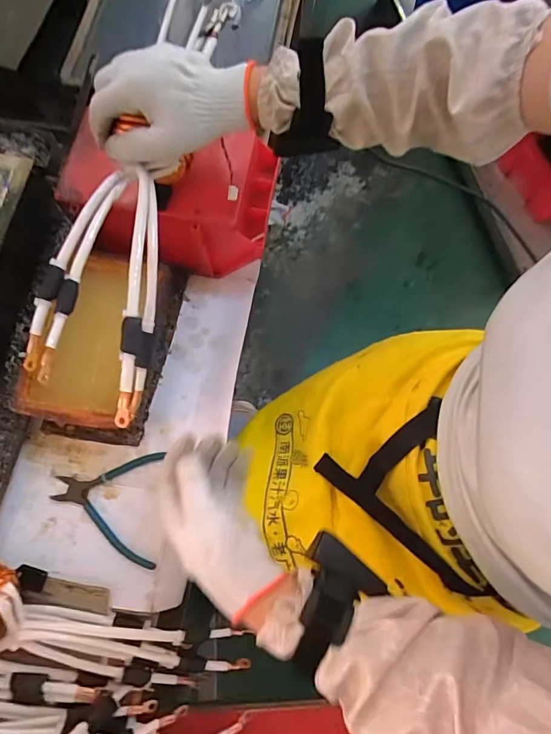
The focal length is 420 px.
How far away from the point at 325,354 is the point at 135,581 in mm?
1094

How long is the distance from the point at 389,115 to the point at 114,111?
0.780ft

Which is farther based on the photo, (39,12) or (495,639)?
(39,12)

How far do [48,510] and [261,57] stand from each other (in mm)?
883

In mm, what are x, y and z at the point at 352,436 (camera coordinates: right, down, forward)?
(88, 80, 483)

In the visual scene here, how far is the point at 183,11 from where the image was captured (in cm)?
65.9

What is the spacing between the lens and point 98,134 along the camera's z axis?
0.387 m

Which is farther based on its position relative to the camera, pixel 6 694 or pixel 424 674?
pixel 6 694

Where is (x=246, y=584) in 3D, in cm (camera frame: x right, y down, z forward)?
(-2.3, 17.2, 32.9)

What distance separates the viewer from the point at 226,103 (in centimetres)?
36.6

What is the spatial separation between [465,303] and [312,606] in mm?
1443

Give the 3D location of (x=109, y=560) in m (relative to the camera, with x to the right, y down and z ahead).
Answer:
(-0.185, 0.217, 0.468)

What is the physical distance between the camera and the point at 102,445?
0.500 meters

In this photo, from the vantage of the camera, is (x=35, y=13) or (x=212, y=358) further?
(x=35, y=13)

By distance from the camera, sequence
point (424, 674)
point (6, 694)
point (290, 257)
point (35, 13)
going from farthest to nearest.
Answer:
point (290, 257), point (35, 13), point (6, 694), point (424, 674)

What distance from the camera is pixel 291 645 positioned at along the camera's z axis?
0.309 meters

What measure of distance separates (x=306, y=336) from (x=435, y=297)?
1.652 ft

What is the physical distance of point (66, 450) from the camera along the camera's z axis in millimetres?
499

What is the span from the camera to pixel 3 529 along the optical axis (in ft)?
1.556

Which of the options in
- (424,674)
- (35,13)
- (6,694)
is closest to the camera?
(424,674)

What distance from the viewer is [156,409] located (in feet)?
1.695

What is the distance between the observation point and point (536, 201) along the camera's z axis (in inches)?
59.62

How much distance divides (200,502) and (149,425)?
0.612 ft
